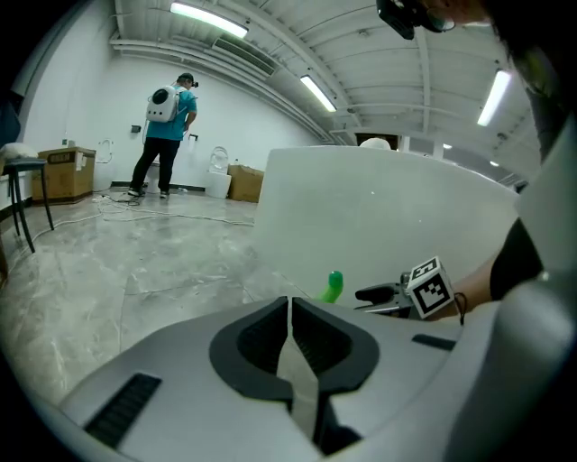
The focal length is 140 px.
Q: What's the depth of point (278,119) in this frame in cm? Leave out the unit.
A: 313.3
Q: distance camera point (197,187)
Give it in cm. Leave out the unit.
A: 255.6
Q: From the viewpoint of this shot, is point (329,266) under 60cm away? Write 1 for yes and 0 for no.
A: 1
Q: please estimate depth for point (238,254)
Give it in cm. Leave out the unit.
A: 69.2
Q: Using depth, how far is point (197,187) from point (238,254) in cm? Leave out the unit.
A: 271.2
